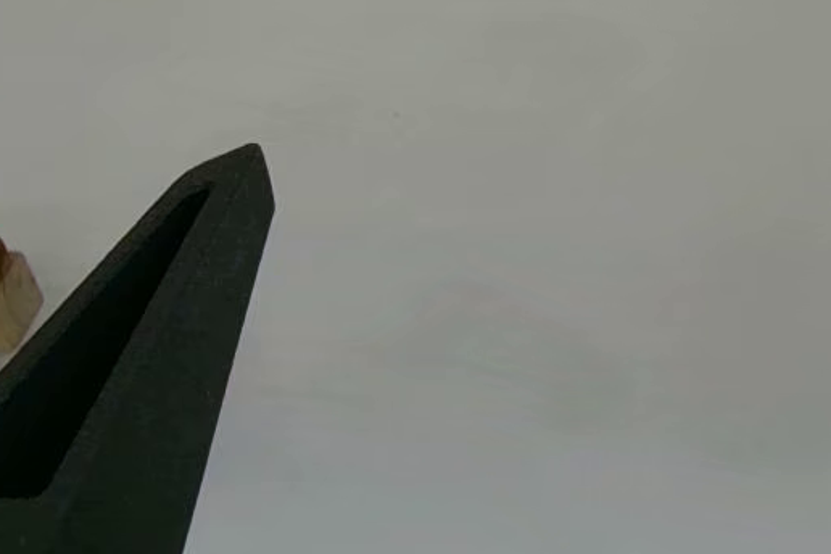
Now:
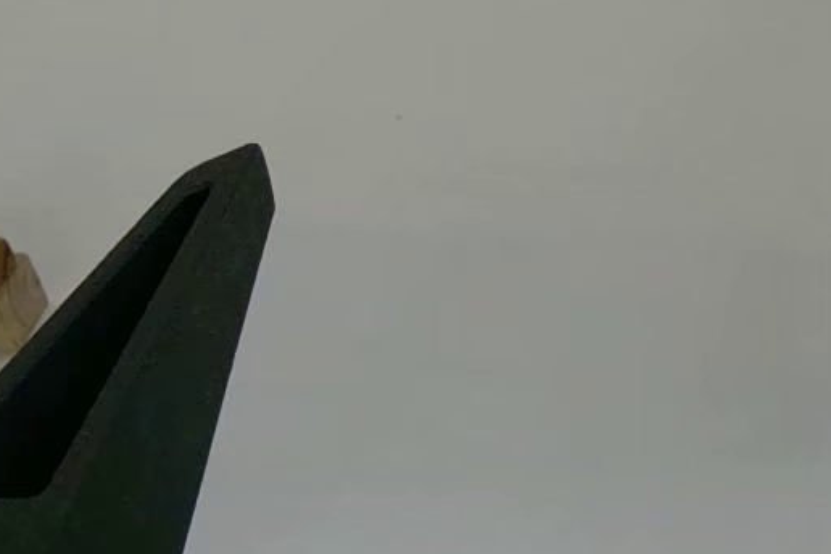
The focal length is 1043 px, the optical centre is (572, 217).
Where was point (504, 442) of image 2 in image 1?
[505, 441]
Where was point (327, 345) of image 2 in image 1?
[326, 344]
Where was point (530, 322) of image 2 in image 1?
[530, 321]
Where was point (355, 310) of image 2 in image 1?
[353, 308]
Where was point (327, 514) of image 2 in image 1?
[326, 515]
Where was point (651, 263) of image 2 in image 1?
[651, 261]
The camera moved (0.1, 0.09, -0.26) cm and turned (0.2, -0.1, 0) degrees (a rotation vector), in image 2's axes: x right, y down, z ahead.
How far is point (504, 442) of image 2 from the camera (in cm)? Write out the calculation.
Same point in image 1: (505, 441)
Lens distortion: small
Corrected for the turn = (505, 441) rotated by (-0.2, 0.1, 0) degrees = (507, 445)
Disparity in x = 507 - 504 = 3 px, too small to triangulate
Estimated depth ≈ 36.9 cm
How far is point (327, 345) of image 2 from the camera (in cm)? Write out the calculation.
Same point in image 1: (326, 344)
Lens distortion: small
Corrected for the turn = (326, 344) rotated by (-0.2, 0.1, 0) degrees = (328, 348)
Disparity in y = 348 - 345 = 3 px, too small to triangulate
Estimated depth ≈ 40.4 cm
